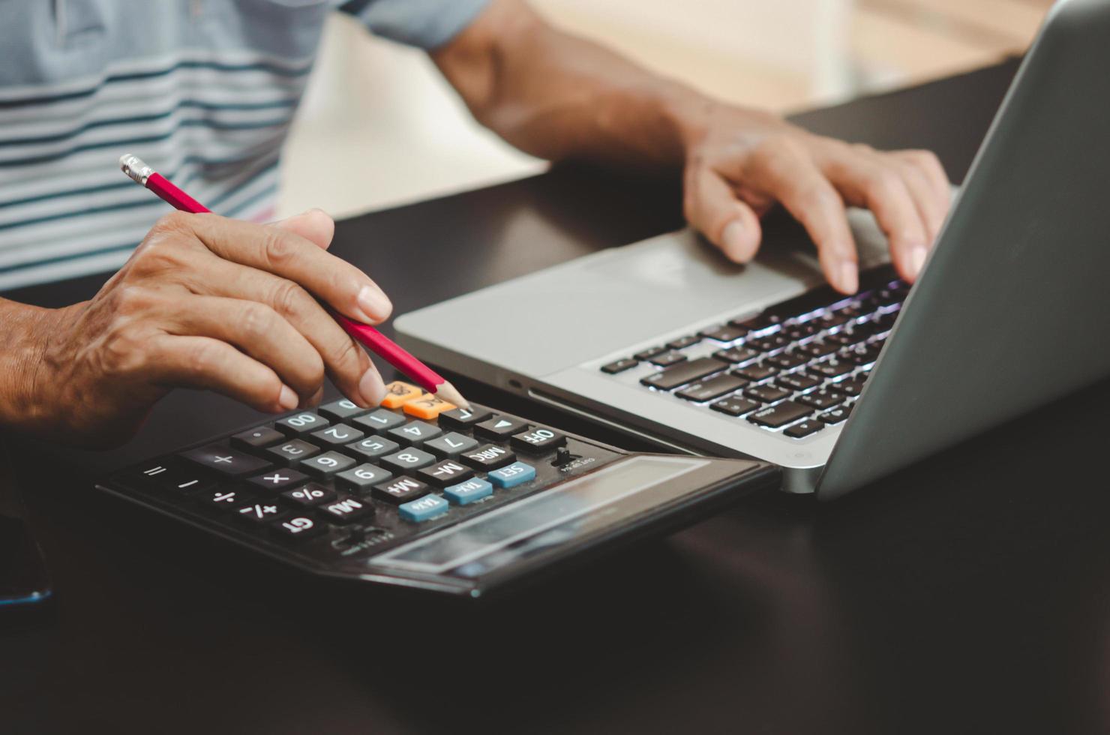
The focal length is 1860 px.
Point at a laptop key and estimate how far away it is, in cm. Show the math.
Position in the image: (684, 373)
Edge pixels: (644, 384), (727, 363)
Span in the image = sqrt((727 - 644)^2 + (384 - 363)^2) = 86 px
Real span: about 3.1 cm
Depth = focal length * real span / span in the image = 1860 * 3.1 / 86 = 67.0 cm
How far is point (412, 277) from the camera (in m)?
0.84
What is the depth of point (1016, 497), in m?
0.61
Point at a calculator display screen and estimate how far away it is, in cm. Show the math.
Position in the image: (550, 517)
Edge pixels: (376, 563), (706, 463)
Span in the image = sqrt((706 - 376)^2 + (563 - 463)^2) = 345 px
Real span: about 10.0 cm
Depth = focal length * real span / span in the image = 1860 * 10.0 / 345 = 53.9 cm
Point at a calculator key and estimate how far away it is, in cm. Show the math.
Position in the image: (226, 460)
Edge pixels: (182, 452), (268, 466)
Span in the image = sqrt((268 - 182)^2 + (466 - 452)^2) = 87 px
Real span: about 2.8 cm
Depth = focal length * real span / span in the image = 1860 * 2.8 / 87 = 59.9 cm
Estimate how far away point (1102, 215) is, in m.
0.59
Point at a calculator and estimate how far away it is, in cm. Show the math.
Position in the image: (430, 492)
Edge pixels: (102, 487), (774, 487)
Span in the image = 774 - 102 = 672 px
Real span: about 20.5 cm
Depth = focal length * real span / span in the image = 1860 * 20.5 / 672 = 56.7 cm
